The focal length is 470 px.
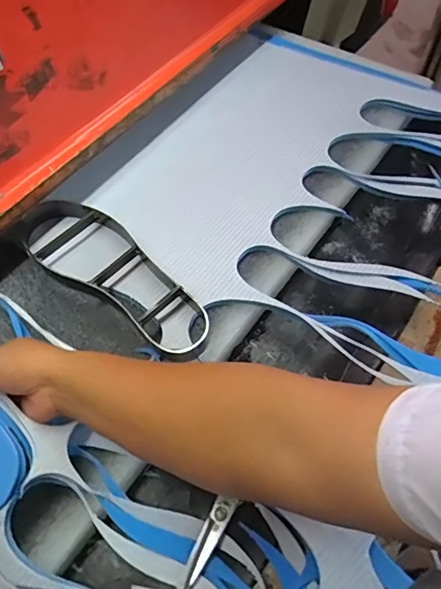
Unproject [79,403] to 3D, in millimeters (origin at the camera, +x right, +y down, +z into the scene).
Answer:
(-122, 93, 415)

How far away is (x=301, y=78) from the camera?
72.3 centimetres

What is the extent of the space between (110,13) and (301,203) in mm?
326

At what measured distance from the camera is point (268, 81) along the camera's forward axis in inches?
28.56

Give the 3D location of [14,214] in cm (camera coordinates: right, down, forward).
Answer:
(-23.6, -9.2, 53.2)

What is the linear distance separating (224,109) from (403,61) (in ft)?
4.302

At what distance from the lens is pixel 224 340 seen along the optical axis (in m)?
0.539

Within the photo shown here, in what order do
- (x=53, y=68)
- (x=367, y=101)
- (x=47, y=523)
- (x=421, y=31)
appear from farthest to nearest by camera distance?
(x=421, y=31) → (x=367, y=101) → (x=53, y=68) → (x=47, y=523)

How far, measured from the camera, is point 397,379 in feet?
1.486

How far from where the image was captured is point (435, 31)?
4.872ft

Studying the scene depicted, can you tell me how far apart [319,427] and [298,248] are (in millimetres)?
315

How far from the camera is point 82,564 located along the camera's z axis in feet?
1.515

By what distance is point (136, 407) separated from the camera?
15.11 inches

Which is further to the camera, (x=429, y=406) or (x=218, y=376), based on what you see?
(x=218, y=376)

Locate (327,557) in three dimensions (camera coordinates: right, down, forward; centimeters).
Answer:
(8.6, 20.8, 39.2)

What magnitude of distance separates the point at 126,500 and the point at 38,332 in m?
0.194

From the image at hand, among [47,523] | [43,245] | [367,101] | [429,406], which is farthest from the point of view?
[367,101]

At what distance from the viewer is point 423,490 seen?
0.801ft

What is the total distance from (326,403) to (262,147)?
46.9cm

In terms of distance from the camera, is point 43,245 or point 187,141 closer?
point 43,245

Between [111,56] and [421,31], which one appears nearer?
[111,56]

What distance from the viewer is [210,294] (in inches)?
21.88

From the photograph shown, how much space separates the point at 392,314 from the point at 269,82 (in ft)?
1.391
